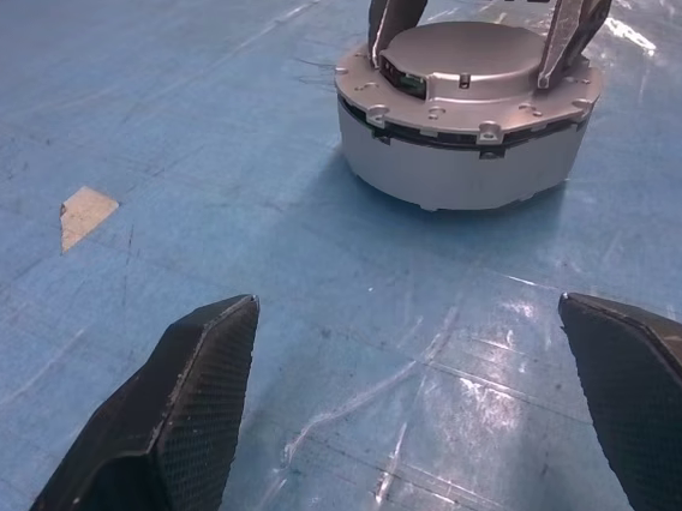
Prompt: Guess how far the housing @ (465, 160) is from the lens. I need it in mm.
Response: 148 millimeters.

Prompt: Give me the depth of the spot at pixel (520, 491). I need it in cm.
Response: 11 centimeters.

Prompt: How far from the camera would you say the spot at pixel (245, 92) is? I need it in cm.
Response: 25 centimeters.

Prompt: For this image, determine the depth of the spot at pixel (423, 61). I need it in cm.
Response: 16 centimeters.

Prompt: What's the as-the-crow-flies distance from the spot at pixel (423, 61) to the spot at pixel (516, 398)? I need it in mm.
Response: 112 millimeters.

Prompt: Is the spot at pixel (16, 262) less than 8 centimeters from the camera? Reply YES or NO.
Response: NO.

